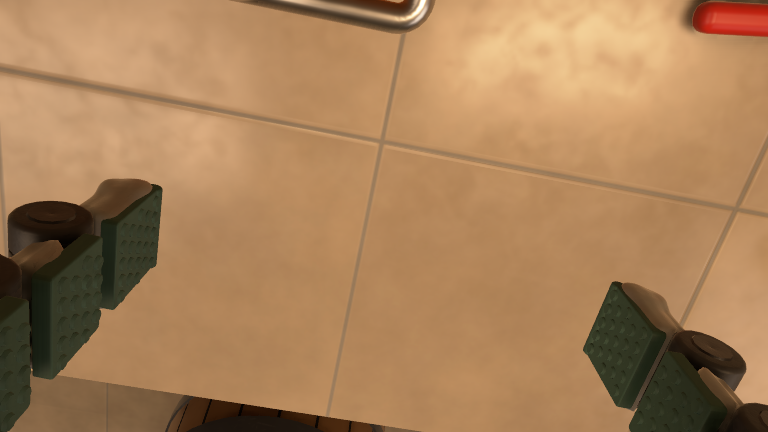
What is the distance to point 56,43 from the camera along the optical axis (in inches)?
16.75

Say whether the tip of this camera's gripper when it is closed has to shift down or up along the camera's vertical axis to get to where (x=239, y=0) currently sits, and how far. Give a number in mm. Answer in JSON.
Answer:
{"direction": "up", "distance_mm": 128}

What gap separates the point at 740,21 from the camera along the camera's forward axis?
396mm

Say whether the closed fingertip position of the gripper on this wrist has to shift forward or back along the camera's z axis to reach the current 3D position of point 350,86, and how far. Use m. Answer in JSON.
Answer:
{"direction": "forward", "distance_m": 0.288}

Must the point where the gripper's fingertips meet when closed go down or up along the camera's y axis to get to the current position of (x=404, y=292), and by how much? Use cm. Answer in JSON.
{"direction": "down", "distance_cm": 5.4}

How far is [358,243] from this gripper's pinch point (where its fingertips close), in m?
0.341

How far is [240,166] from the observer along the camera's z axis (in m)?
0.462

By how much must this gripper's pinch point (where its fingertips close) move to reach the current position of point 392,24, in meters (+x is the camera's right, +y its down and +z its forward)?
(0.004, -0.115, 0.152)

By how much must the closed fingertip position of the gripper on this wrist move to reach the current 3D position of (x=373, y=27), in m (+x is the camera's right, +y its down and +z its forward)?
(-0.006, -0.115, 0.155)

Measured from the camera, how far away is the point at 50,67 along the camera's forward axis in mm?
432

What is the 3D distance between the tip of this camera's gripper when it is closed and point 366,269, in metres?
0.351

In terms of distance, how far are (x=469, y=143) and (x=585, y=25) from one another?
0.120 meters

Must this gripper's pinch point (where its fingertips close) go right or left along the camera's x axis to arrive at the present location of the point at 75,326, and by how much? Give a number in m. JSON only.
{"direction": "left", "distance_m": 0.058}

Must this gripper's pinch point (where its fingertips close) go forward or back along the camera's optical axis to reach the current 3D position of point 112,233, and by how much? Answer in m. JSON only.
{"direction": "back", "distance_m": 0.030}

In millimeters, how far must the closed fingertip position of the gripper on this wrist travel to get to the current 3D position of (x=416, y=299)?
367

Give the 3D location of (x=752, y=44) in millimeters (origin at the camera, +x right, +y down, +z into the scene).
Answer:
(273, -127, 423)

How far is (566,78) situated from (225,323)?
0.359 meters

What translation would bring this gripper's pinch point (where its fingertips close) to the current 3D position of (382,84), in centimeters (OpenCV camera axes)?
(-0.1, -11.5, 28.7)

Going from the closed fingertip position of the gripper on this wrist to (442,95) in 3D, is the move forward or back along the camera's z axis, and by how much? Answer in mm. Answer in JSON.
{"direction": "forward", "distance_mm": 290}

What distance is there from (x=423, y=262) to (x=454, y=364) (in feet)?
0.369
